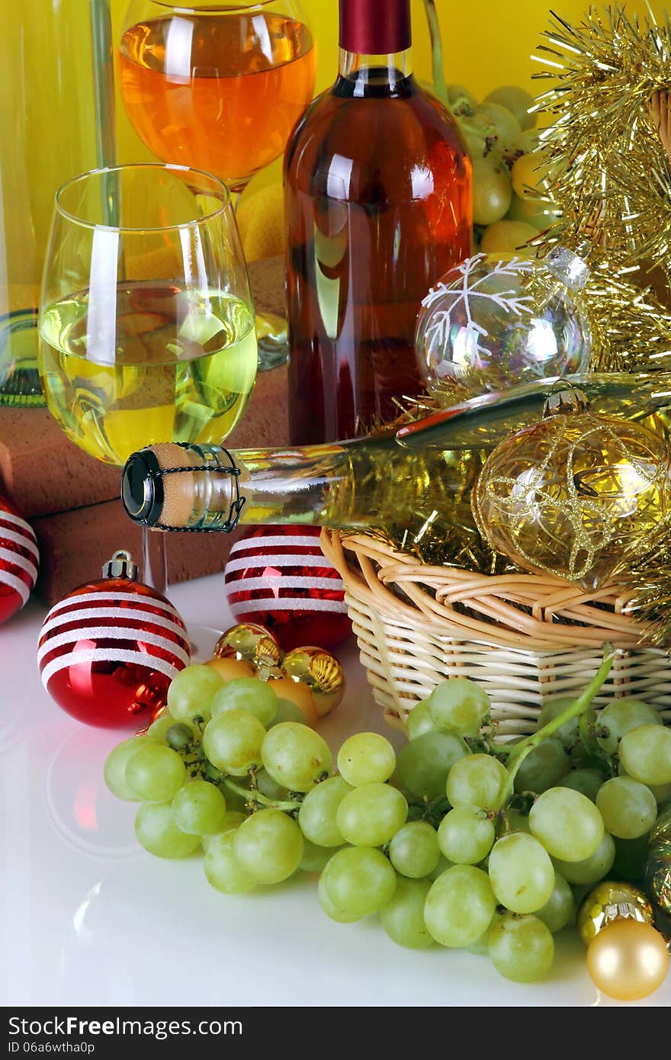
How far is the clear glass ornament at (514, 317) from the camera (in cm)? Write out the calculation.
Opposite edges: (415, 334), (592, 334)
Actual size ≈ 6.4 cm
Size in the image = 592 - 415 = 177 px
Focal length ≈ 2960 px
Distance from the camera = focal length · actual size / size in the image = 2960 · 6.4 / 177 = 107.0 cm
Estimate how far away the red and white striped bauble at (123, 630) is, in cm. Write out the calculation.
Opposite edges: (55, 703), (171, 602)
Actual size ≈ 5.6 cm
Size in the image = √((171 - 55)² + (703 - 602)²) = 154 px
Distance from the camera = focal length · actual size / size in the image = 2960 · 5.6 / 154 = 107.6 cm
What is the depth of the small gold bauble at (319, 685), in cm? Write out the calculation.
Opposite edges: (291, 651), (337, 705)
Actual size ≈ 2.6 cm
Size in the image = √((337 - 291)² + (705 - 651)²) = 71 px
Distance from the camera = focal length · actual size / size in the image = 2960 · 2.6 / 71 = 108.4 cm
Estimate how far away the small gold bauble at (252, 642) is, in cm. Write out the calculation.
Opposite edges: (217, 640), (282, 656)
Actual size ≈ 2.4 cm
Size in the image = √((282 - 217)² + (656 - 640)²) = 67 px
Distance from the camera = focal length · actual size / size in the image = 2960 · 2.4 / 67 = 106.0 cm
